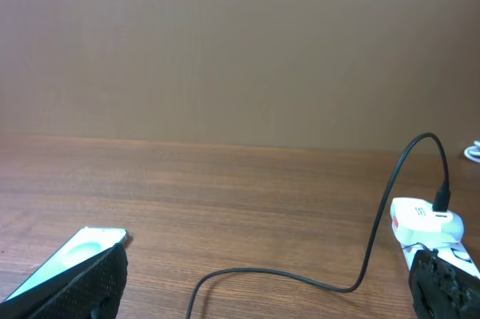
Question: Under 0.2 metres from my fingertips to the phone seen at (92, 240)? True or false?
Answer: False.

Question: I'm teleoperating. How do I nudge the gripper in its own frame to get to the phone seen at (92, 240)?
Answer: 0.223 metres left, 0.178 metres down and 0.215 metres forward.

